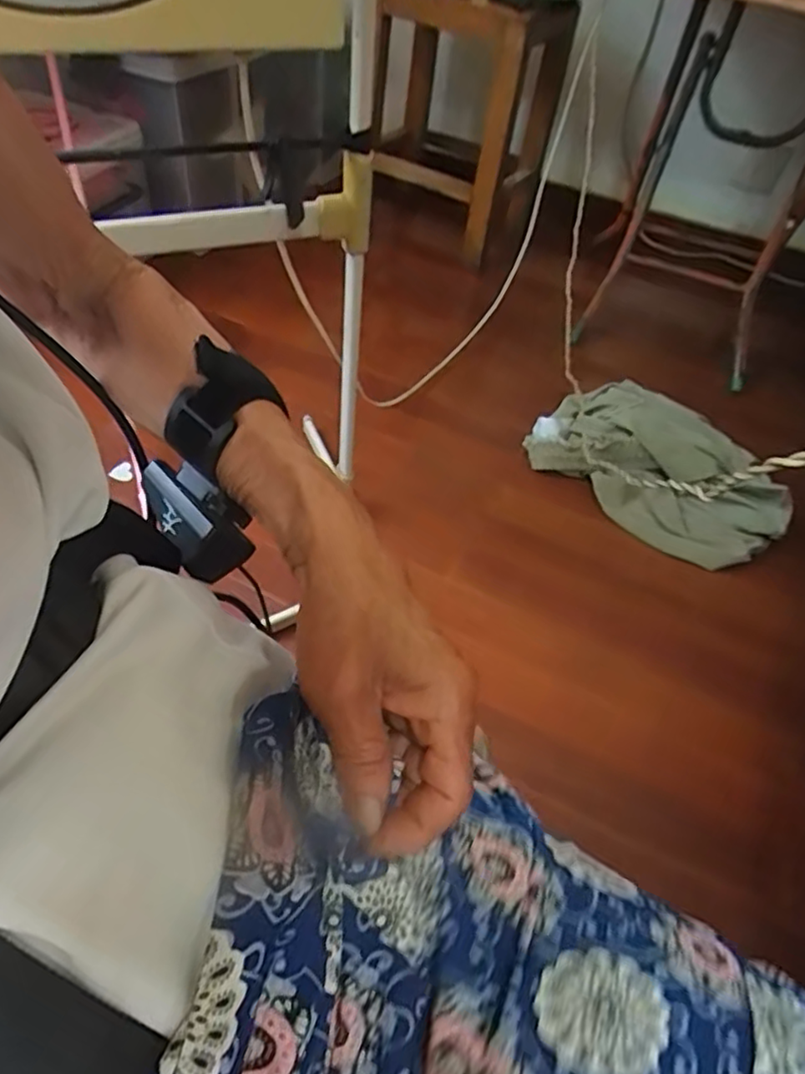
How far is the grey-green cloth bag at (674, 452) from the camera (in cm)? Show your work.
Opposite edges: (559, 403), (769, 544)
Real span ≈ 36.6 cm
Span in the image = sqrt((769 - 559)^2 + (544 - 403)^2) = 253 px
Focal length ≈ 650 px
Depth = focal length * real span / span in the image = 650 * 36.6 / 253 = 94.0 cm
